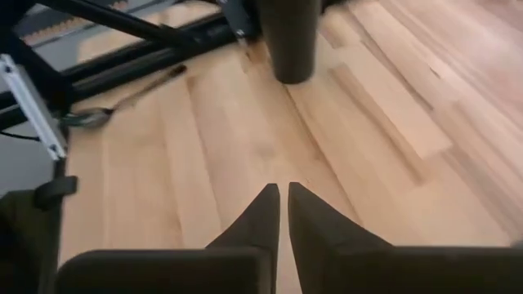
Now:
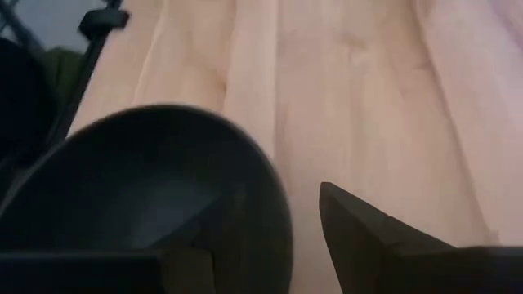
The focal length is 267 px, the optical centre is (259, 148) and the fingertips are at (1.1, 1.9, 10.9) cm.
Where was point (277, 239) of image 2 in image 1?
out of view
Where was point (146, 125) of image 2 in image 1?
out of view
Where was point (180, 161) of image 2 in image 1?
out of view
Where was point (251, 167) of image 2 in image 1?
out of view
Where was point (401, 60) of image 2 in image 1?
[301, 158]
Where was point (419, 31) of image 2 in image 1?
[309, 131]
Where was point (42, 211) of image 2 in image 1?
out of view
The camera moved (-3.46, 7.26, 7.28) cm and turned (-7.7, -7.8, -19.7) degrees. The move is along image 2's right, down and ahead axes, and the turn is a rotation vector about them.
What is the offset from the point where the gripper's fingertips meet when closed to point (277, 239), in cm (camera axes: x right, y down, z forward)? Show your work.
Same point in image 1: out of view, so can't triangulate
Depth ≈ 13.5 cm
Right of the camera = (x - centre x) · depth / focal length = (277 - 259) · 13.5 / 267 = 0.9 cm
Down from the camera = (y - centre y) · depth / focal length = (239 - 148) · 13.5 / 267 = 4.6 cm
Offset = (right, down, depth) - fingertips = (0.9, 4.6, 13.5) - (1.1, 1.9, 10.9) = (-0.2, 2.7, 2.6) cm
Would the fingertips close on that exact spot? no
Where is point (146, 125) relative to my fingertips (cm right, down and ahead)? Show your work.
Same point in image 1: out of view, so can't triangulate
Depth ≈ 16.0 cm
Right of the camera = (x - centre x) · depth / focal length = (146 - 259) · 16.0 / 267 = -6.8 cm
Down from the camera = (y - centre y) · depth / focal length = (125 - 148) · 16.0 / 267 = -1.4 cm
Offset = (right, down, depth) - fingertips = (-6.8, -1.4, 16.0) - (1.1, 1.9, 10.9) = (-7.9, -3.3, 5.1) cm
Would the fingertips close on that exact spot? no
